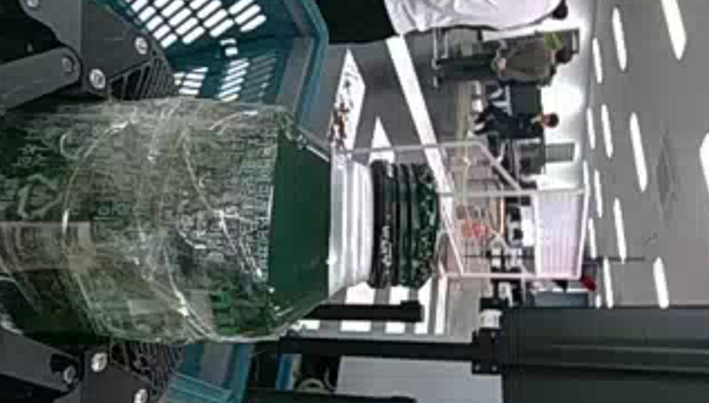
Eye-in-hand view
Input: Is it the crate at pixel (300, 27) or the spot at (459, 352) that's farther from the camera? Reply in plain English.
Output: The farther one is the spot at (459, 352).
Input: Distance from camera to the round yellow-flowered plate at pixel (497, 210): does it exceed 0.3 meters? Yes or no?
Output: I don't see the round yellow-flowered plate anywhere in the frame.
